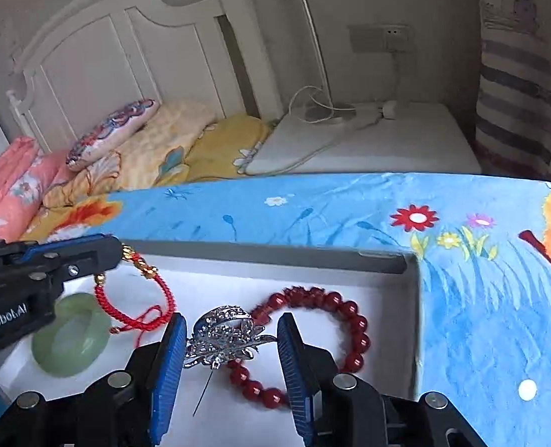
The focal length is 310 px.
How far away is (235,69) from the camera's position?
922mm

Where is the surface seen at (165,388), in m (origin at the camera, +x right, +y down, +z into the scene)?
(-0.030, 0.047, 0.074)

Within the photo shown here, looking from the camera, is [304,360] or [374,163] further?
[374,163]

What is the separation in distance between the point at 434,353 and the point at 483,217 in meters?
0.135

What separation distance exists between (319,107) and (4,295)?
0.924 metres

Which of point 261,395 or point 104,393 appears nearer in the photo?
point 104,393

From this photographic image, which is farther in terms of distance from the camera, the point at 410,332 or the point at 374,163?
the point at 374,163

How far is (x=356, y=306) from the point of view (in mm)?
170

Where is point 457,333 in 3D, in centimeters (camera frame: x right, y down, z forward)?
(11.0, 6.1, 15.2)

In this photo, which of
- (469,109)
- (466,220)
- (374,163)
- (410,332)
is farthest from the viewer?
(469,109)

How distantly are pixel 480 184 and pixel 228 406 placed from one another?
28.0cm

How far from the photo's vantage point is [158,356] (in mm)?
85

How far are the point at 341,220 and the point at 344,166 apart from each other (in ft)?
1.327

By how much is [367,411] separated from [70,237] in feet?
1.332

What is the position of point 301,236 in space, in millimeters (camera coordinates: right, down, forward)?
(21, 10, 247)

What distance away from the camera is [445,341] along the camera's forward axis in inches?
5.92

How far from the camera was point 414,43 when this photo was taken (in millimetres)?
732

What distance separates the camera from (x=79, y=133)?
4.183ft

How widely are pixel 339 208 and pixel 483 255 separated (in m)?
0.128

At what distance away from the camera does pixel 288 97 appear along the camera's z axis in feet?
3.139

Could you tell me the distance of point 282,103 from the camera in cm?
98.2

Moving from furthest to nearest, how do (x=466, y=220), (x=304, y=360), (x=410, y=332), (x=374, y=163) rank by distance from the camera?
(x=374, y=163) → (x=466, y=220) → (x=410, y=332) → (x=304, y=360)

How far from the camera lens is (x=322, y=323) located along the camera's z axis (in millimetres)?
176
